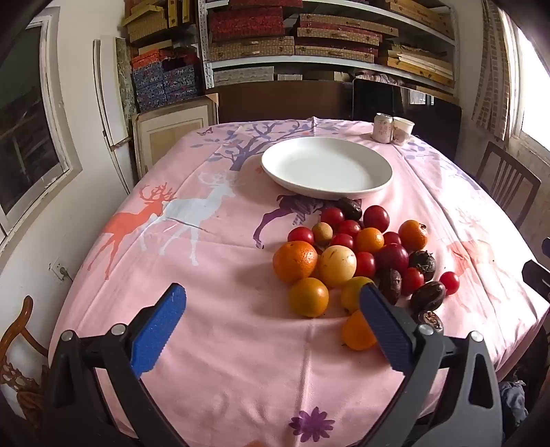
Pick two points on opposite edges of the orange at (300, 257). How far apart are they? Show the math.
Physical size ≈ 4.6 cm
Endpoints: (274, 270), (315, 251)
Apparent size = √((315 - 274)² + (270 - 251)²) = 45 px
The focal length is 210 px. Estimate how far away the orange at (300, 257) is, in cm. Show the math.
Depth = focal length · physical size / apparent size = 210 · 4.6 / 45 = 21.5 cm
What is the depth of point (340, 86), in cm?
108.6
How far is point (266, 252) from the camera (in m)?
0.26
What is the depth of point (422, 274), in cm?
18.9
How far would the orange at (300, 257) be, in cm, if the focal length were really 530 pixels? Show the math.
Depth = focal length · physical size / apparent size = 530 · 4.6 / 45 = 54.2 cm
